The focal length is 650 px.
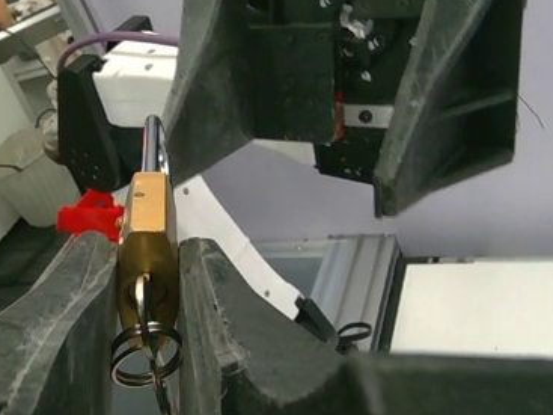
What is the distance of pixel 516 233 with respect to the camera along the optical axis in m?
0.833

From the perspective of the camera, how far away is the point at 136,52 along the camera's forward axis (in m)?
0.474

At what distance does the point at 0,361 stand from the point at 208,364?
2.4 centimetres

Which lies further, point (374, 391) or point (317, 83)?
point (317, 83)

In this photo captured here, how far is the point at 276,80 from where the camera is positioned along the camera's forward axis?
279 millimetres

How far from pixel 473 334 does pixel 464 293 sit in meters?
0.060

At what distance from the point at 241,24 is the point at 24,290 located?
250.2 centimetres

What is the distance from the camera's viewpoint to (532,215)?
811mm

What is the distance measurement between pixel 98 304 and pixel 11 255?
2.923 meters

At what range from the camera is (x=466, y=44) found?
0.699ft

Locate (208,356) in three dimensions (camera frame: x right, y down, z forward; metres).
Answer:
(-0.008, 0.018, 0.079)

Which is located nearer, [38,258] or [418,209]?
[418,209]

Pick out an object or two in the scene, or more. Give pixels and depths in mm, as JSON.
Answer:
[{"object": "brass padlock", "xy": [146, 233], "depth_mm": 125}]

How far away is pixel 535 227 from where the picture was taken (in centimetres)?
82.0

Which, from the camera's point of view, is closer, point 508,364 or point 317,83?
point 508,364

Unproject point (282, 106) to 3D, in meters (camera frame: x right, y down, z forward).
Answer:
(0.002, -0.044, 0.282)

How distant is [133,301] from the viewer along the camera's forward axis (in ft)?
0.402

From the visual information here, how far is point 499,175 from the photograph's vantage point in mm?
792
